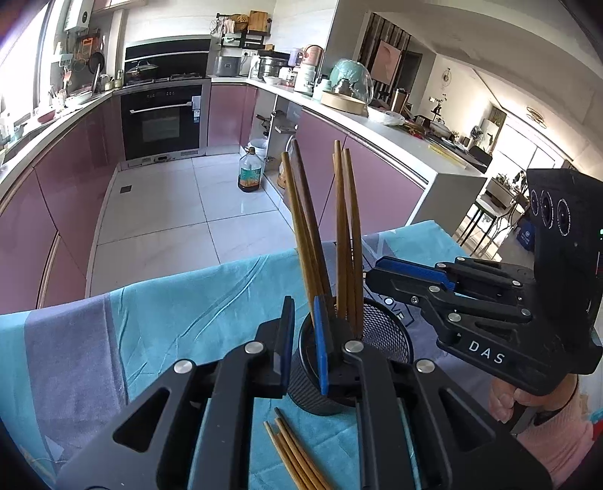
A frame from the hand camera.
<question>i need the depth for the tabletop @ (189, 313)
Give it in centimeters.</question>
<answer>~22.8 centimeters.</answer>
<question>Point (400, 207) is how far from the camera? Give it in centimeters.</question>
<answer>~71.9 centimeters.</answer>
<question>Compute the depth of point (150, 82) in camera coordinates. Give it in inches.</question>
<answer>~50.0 inches.</answer>
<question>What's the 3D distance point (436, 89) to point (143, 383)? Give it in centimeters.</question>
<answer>~527.5 centimeters.</answer>
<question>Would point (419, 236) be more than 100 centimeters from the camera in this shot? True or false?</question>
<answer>False.</answer>
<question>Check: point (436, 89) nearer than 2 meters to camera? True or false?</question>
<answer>False.</answer>
